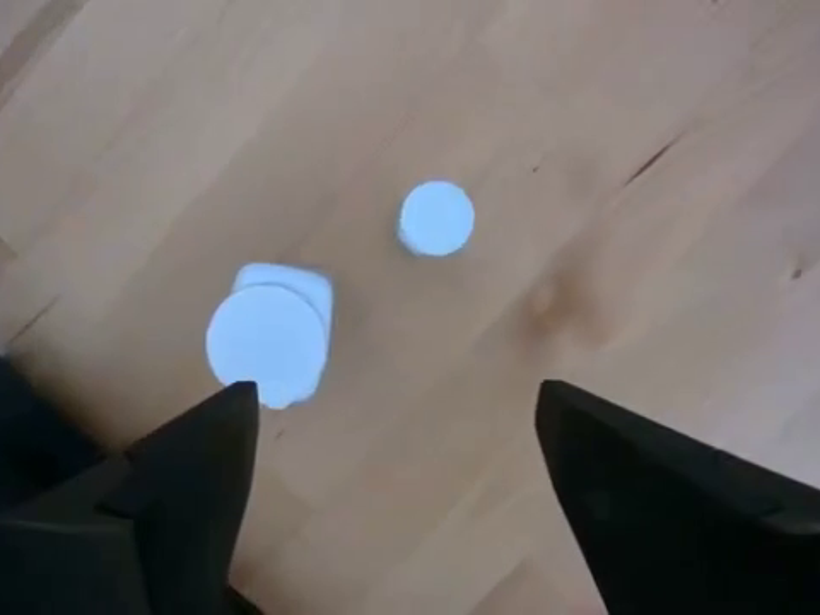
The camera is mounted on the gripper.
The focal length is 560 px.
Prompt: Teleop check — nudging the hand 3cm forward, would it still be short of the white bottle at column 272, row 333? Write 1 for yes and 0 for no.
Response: 1

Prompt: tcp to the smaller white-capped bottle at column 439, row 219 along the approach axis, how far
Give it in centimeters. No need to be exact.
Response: Around 10cm

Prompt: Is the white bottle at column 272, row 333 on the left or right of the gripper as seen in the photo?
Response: Left

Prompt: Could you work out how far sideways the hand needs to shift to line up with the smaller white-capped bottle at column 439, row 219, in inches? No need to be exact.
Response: 1in to the right

